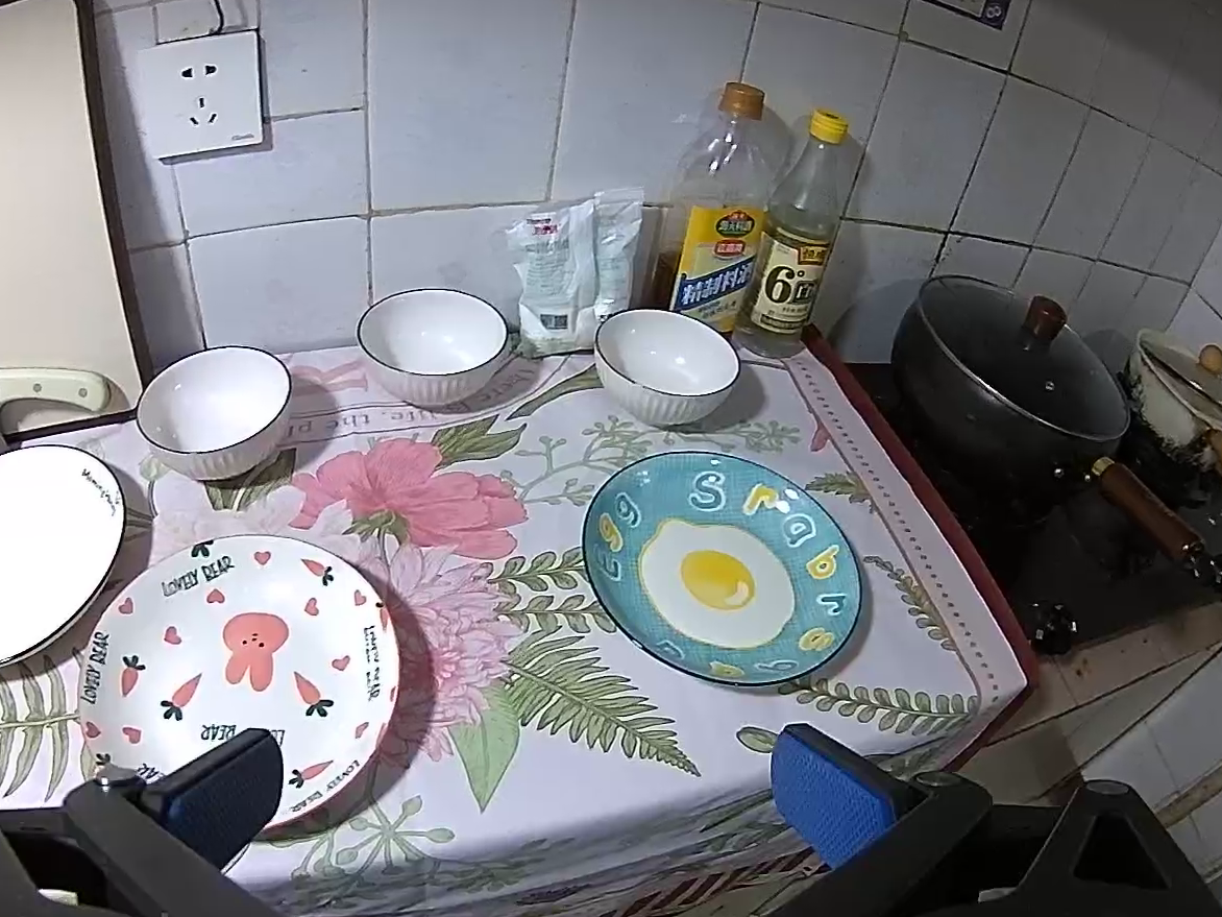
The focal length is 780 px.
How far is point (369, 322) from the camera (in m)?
0.600
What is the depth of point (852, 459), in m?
0.635
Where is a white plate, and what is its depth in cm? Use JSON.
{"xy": [10, 555], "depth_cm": 48.9}
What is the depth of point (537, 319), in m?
0.639
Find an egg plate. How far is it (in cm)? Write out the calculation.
Location: (717, 564)
Edges: (591, 502), (851, 633)
Apparent size = √((851 − 591)² + (633 − 502)²) = 291 px
Actual size ≈ 19.8 cm
Depth = focal length × actual size ÷ apparent size = 780 × 19.8 ÷ 291 = 53.1 cm
